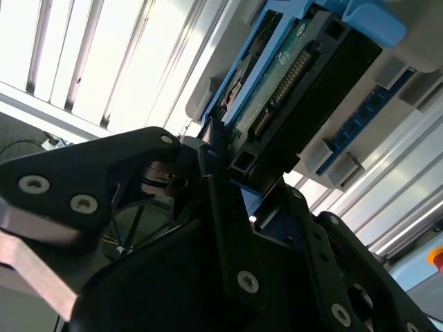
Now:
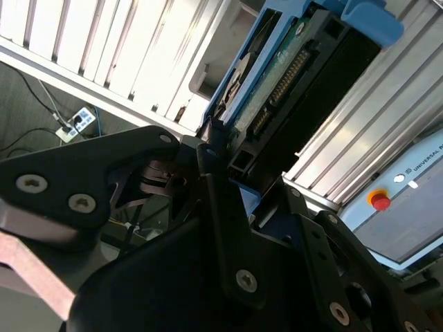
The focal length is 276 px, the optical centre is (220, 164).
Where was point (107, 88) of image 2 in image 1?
[70, 111]
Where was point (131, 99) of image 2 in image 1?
[104, 126]
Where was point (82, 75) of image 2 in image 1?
[32, 94]
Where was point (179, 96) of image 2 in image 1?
[173, 120]
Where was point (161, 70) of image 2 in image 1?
[146, 86]
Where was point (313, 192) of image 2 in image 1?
hidden
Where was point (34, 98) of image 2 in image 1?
hidden
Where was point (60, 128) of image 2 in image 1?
[46, 141]
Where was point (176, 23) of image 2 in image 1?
[167, 16]
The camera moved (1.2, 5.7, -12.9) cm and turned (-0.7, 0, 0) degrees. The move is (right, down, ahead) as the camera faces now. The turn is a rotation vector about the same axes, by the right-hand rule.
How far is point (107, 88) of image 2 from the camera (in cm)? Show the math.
Same point in image 1: (70, 111)
Lens distortion: small
Corrected for the turn = (70, 111) rotated by (0.7, 0, 0) degrees = (70, 107)
Parallax in x = 70 - 107 = -37 px
Pixels from centre = 70 - 220 = -150 px
Depth = (focal length · move right - pixels from centre · move ahead) / parallax = (276 · 1.2 - (-150) · (-12.9)) / (-37) = (331.2 - 1935) / (-37) = -1603.8 / (-37) = 43.3 cm
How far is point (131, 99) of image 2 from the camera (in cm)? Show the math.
Same point in image 1: (104, 126)
Lens distortion: small
Corrected for the turn = (104, 126) rotated by (0.7, 0, 0) degrees = (104, 123)
Parallax in x = 104 - 131 = -27 px
Pixels from centre = 104 - 220 = -116 px
Depth = (focal length · move right - pixels from centre · move ahead) / parallax = (276 · 1.2 - (-116) · (-12.9)) / (-27) = (331.2 - 1496.4) / (-27) = -1165.2 / (-27) = 43.2 cm
